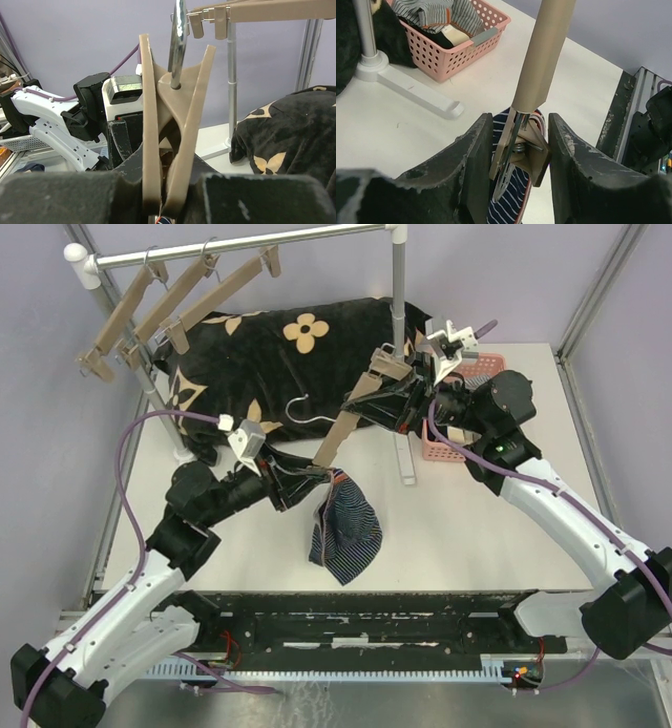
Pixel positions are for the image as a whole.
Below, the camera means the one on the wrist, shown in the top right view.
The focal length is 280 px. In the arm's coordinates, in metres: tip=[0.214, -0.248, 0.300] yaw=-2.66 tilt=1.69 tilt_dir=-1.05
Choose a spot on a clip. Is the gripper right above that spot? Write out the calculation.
Clip: pixel (524, 144)
Spot straight below the gripper: (521, 118)
Gap right in the image: about 0.004 m
Gap up in the image: about -0.011 m
Image right, in the arm's axes = (cos(yaw), sin(yaw)) = (cos(-2.66), sin(-2.66)) = (-0.886, -0.463)
Image up, in the arm's axes = (-sin(yaw), cos(yaw)) = (0.463, -0.886)
Move = gap right * image right + gap up * image up = 0.004 * (-0.886, -0.463) + (-0.011) * (0.463, -0.886) = (-0.009, 0.008) m
Target = tip + move = (0.214, -0.248) + (-0.009, 0.008) = (0.205, -0.240) m
Length of the move = sqrt((-0.009)^2 + 0.008^2) = 0.012 m
Lined up (within 0.02 m)? 0.012 < 0.02, so yes
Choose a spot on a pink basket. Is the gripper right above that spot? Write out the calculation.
Pink basket: pixel (461, 52)
Spot straight below the gripper: (521, 118)
Gap right in the image: about -0.055 m
Gap up in the image: about 0.313 m
Image right, in the arm's axes = (cos(yaw), sin(yaw)) = (cos(-2.66), sin(-2.66)) = (-0.886, -0.463)
Image up, in the arm's axes = (-sin(yaw), cos(yaw)) = (0.463, -0.886)
Move = gap right * image right + gap up * image up = -0.055 * (-0.886, -0.463) + 0.313 * (0.463, -0.886) = (0.194, -0.252) m
Target = tip + move = (0.214, -0.248) + (0.194, -0.252) = (0.408, -0.500) m
Length of the move = sqrt(0.194^2 + (-0.252)^2) = 0.318 m
Lined up (within 0.02 m)? 0.318 >= 0.02, so no
